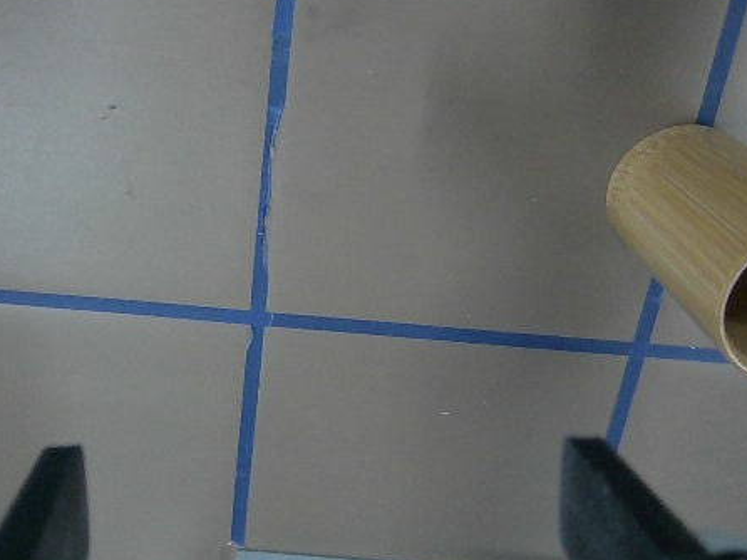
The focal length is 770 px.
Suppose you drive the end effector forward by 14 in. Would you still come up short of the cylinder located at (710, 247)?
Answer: Nope
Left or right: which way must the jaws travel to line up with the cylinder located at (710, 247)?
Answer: right
